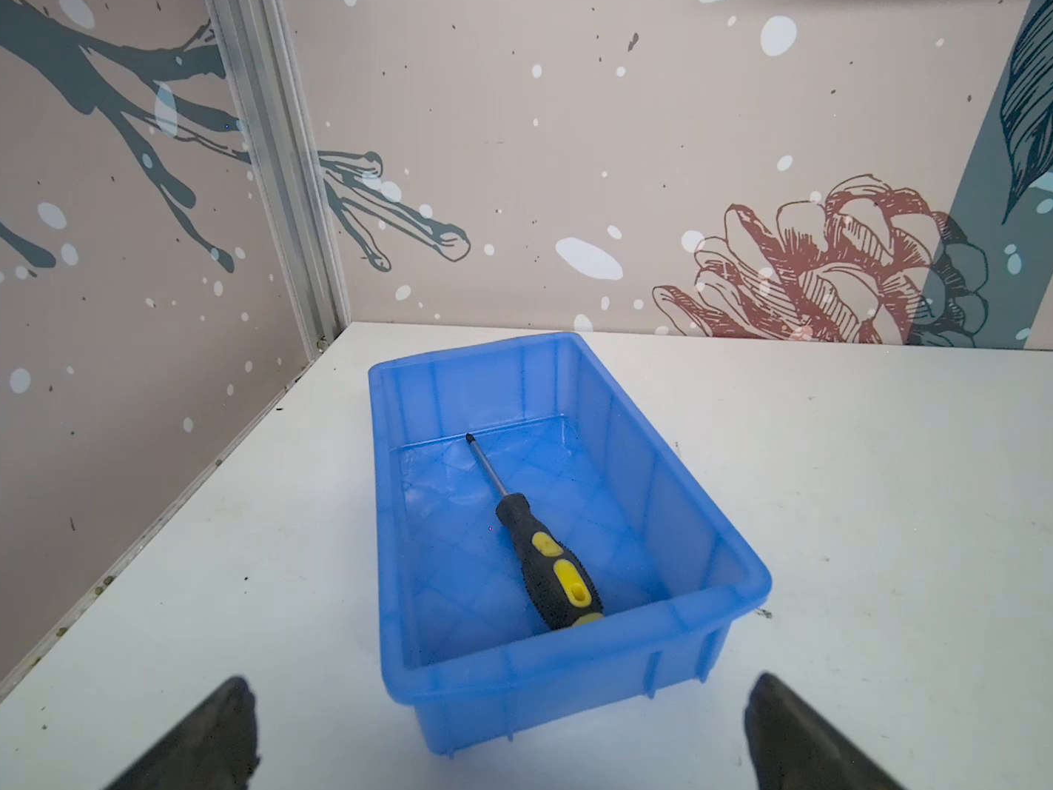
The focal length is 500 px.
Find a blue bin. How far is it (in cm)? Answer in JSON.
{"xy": [476, 664], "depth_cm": 15.4}
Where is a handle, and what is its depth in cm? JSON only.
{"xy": [565, 599], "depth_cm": 20.4}
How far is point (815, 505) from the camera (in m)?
0.276
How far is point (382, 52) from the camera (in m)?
0.408
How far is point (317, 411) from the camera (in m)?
0.378
